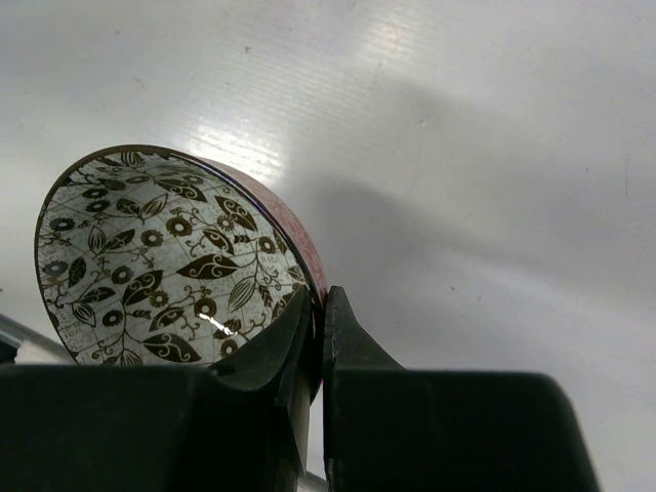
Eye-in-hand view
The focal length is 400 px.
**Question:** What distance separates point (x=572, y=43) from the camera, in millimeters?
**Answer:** 188 millimeters

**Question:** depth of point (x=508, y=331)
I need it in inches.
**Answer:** 10 inches

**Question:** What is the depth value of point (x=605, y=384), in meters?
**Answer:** 0.24 meters

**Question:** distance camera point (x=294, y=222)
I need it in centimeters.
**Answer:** 15 centimeters

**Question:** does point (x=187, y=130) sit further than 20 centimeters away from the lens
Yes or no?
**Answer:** yes

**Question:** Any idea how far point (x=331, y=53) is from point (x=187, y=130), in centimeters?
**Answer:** 10 centimeters

